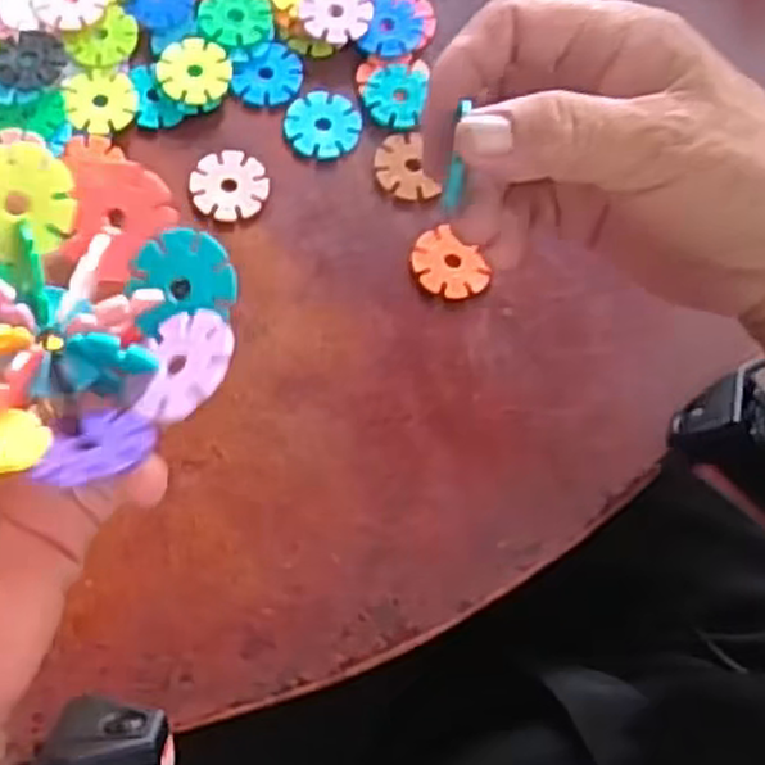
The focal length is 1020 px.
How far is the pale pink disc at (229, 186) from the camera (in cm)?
42.6
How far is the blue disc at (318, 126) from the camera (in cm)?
43.3
